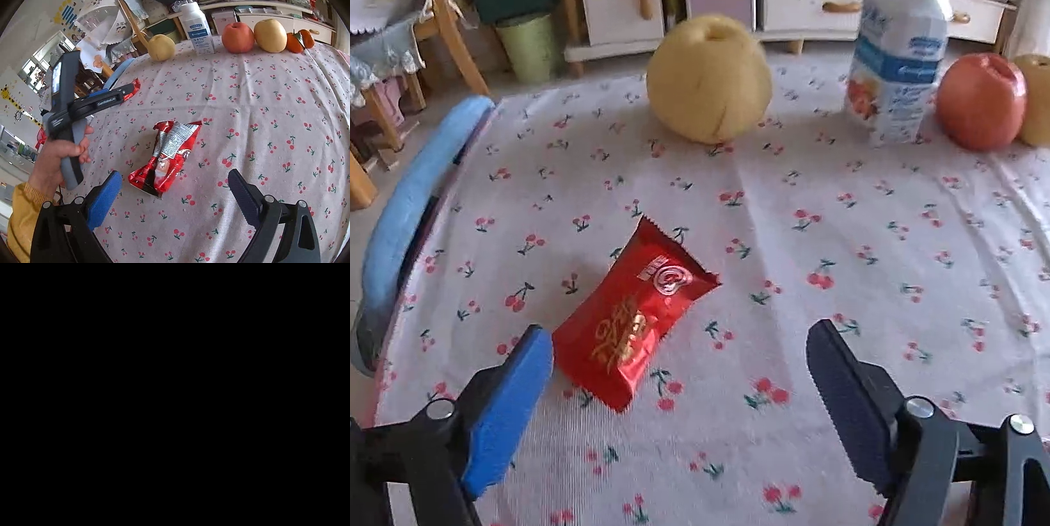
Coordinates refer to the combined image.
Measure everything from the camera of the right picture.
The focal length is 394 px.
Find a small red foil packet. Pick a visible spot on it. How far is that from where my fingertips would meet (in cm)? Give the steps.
Where the fingertips would meet: pixel (677, 327), depth: about 13.1 cm
Small red foil packet: pixel (635, 319), depth: about 15.1 cm
Ahead = object depth - fingertip depth = 15.1 - 13.1 = 2.0 cm
Right of the fingertips: about -1.7 cm
Down from the fingertips: about 0.2 cm
Straight-line distance = sqrt(ahead^2 + right^2 + down^2) = sqrt(2.0^2 + (-1.7)^2 + 0.2^2) = 2.6 cm
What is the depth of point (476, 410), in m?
0.071
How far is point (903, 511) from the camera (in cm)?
4.2
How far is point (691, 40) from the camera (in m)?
0.210
